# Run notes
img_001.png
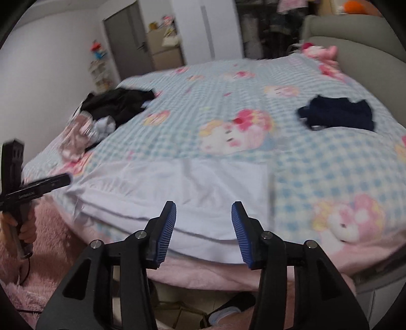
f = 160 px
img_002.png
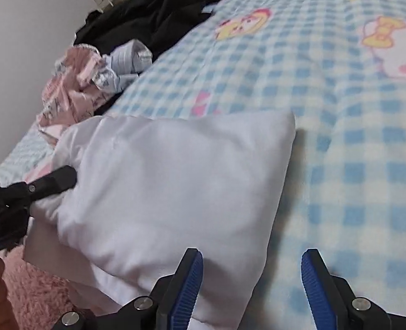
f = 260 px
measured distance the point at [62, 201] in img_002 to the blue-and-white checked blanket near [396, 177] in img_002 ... 0.220 m
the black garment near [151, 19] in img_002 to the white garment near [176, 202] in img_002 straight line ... 0.467 m
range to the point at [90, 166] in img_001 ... 0.376 m
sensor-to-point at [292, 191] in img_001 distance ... 0.219 m
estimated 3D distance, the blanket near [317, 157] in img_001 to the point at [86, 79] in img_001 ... 2.953 m
